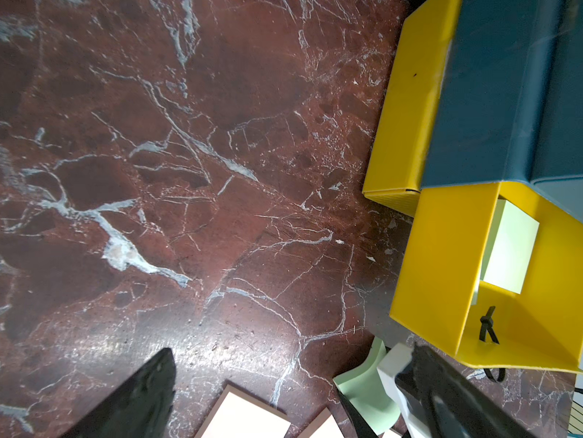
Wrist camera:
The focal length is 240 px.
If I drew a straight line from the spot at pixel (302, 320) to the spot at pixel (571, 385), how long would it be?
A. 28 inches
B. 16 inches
A
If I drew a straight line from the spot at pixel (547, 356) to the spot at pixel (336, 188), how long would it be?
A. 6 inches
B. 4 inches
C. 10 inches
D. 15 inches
C
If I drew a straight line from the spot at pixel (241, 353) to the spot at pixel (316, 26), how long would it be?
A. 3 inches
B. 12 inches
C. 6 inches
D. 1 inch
B
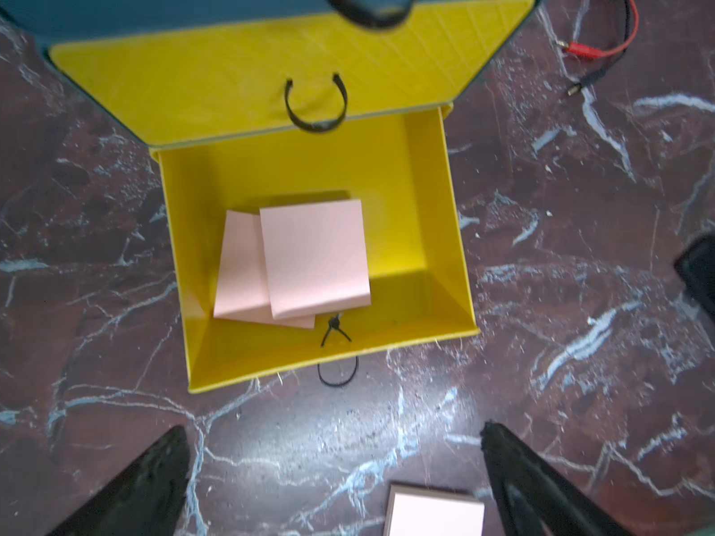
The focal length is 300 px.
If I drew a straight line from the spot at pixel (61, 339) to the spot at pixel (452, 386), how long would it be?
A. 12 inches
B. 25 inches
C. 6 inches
A
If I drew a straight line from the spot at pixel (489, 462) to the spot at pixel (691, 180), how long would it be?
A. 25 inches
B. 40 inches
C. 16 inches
C
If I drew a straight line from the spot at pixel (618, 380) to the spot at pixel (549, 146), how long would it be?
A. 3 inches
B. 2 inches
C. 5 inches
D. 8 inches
D
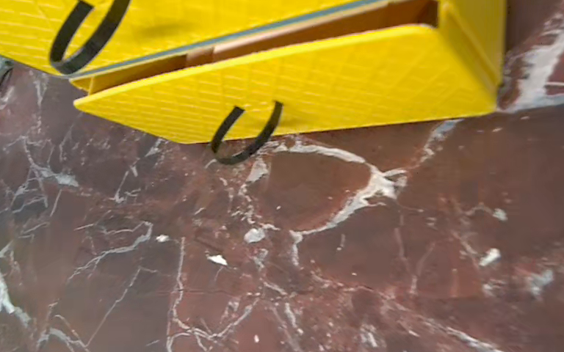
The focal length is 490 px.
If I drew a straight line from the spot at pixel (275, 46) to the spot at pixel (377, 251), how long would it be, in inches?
4 inches.
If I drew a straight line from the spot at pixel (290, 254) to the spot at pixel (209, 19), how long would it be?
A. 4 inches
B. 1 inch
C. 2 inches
A
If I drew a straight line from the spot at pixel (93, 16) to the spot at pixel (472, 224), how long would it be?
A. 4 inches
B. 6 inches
B
